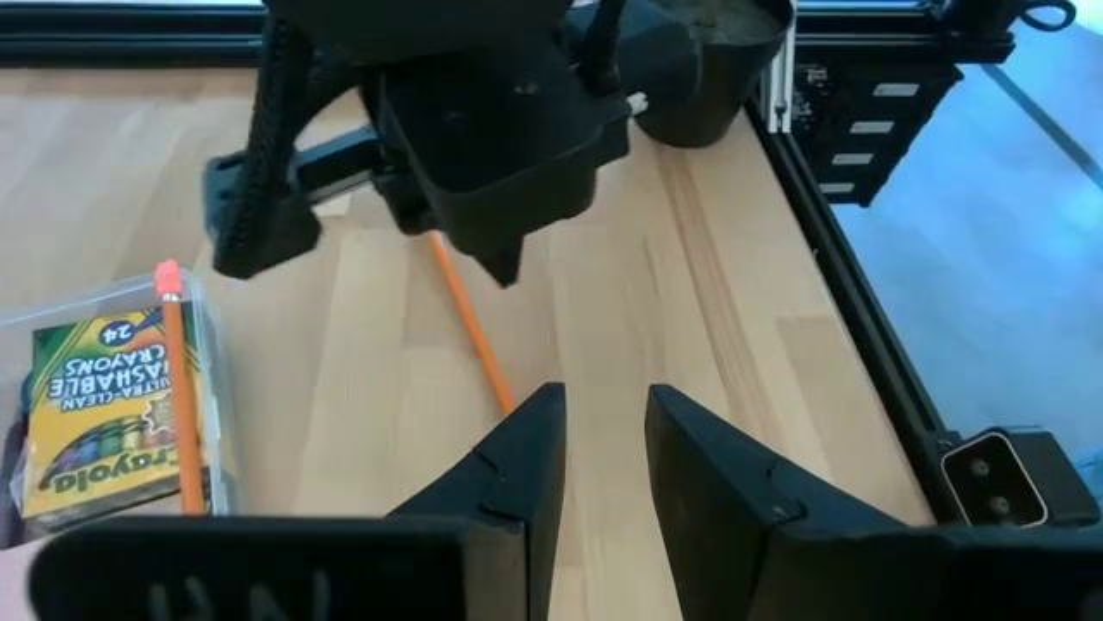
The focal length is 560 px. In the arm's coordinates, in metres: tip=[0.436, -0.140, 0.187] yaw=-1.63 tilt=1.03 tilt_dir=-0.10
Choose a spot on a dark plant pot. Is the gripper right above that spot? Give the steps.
Dark plant pot: at (686, 126)
Going straight down, the gripper lands at: (553, 616)
Gap right in the picture ≈ 0.101 m
Gap up in the picture ≈ 0.336 m
Picture right, in the arm's axes = (cos(yaw), sin(yaw)) = (cos(-1.63), sin(-1.63)) = (-0.059, -0.998)
Picture up, in the arm's axes = (-sin(yaw), cos(yaw)) = (0.998, -0.059)
Move = gap right · picture right + gap up · picture up = 0.101 · (-0.059, -0.998) + 0.336 · (0.998, -0.059) = (0.329, -0.121) m
Goal = tip + move = (0.436, -0.140) + (0.329, -0.121) = (0.765, -0.261) m
Distance to move = √(0.329² + (-0.121)²) = 0.351 m
Lined up (within 0.02 m)? 0.351 ≥ 0.02, so no
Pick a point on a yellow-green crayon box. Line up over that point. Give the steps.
Yellow-green crayon box: at (100, 433)
Going straight down, the gripper lands at: (553, 616)
Gap right in the picture ≈ -0.209 m
Gap up in the picture ≈ 0.063 m
Picture right, in the arm's axes = (cos(yaw), sin(yaw)) = (cos(-1.63), sin(-1.63)) = (-0.059, -0.998)
Picture up, in the arm's axes = (-sin(yaw), cos(yaw)) = (0.998, -0.059)
Move = gap right · picture right + gap up · picture up = -0.209 · (-0.059, -0.998) + 0.063 · (0.998, -0.059) = (0.075, 0.205) m
Goal = tip + move = (0.436, -0.140) + (0.075, 0.205) = (0.511, 0.065) m
Distance to move = √(0.075² + 0.205²) = 0.218 m
Lined up to begin with (within 0.02 m)? 0.218 ≥ 0.02, so no
